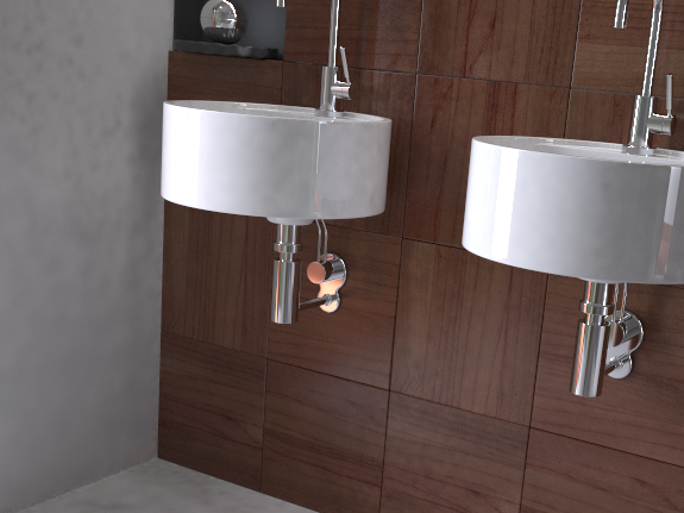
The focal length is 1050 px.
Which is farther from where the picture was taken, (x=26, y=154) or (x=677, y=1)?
(x=26, y=154)

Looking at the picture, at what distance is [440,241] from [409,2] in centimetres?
45

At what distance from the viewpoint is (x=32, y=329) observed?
2.18 meters

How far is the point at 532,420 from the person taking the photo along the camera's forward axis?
198cm

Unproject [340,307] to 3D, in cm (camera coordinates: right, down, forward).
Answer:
(0, 11, 219)

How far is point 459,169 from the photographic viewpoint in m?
2.00

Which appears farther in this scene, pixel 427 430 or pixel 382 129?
pixel 427 430

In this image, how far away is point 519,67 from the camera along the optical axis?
1916mm

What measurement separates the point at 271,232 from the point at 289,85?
31 centimetres

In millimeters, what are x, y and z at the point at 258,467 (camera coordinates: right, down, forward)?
(-188, 476, 2374)

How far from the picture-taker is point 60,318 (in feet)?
7.32

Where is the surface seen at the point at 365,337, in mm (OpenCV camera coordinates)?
(49, 167, 2167)

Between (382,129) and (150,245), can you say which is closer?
(382,129)

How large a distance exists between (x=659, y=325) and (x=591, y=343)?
0.19 meters

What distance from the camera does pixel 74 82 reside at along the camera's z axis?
217 centimetres

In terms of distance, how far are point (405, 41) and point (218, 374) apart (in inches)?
34.2

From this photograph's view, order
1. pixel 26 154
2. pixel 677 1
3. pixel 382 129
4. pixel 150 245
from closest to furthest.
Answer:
pixel 677 1
pixel 382 129
pixel 26 154
pixel 150 245

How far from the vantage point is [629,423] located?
1867 millimetres

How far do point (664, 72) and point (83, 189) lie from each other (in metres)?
1.18

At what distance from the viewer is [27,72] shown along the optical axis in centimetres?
208

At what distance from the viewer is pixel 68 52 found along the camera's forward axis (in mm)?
2149

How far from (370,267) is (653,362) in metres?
0.61

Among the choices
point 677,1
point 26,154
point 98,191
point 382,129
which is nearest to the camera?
point 677,1
